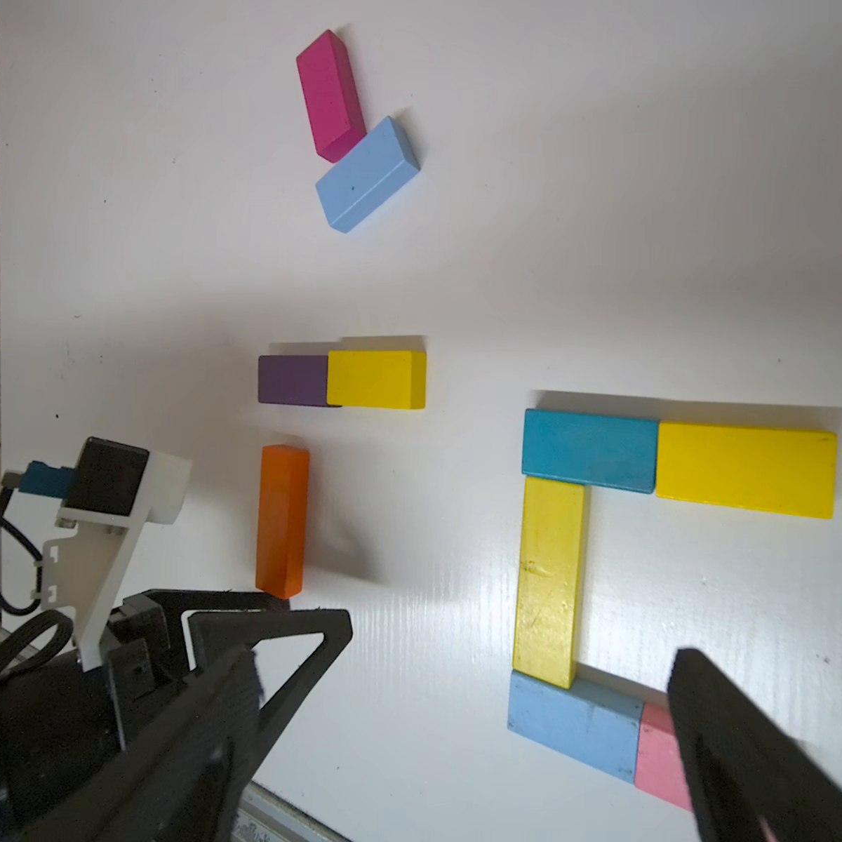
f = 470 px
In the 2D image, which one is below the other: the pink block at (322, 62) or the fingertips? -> the fingertips
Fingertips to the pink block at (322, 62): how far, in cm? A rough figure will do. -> 31 centimetres
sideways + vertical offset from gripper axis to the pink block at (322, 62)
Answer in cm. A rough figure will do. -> 8 centimetres left, 14 centimetres up
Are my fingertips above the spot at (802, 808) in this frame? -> yes
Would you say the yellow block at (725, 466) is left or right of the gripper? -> right
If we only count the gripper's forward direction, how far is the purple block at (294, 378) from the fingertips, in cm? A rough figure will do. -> 21 centimetres
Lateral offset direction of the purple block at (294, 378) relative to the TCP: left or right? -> left
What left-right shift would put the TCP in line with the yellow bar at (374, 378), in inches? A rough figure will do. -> 2 inches left
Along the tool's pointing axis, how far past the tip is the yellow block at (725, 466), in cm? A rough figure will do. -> 10 centimetres
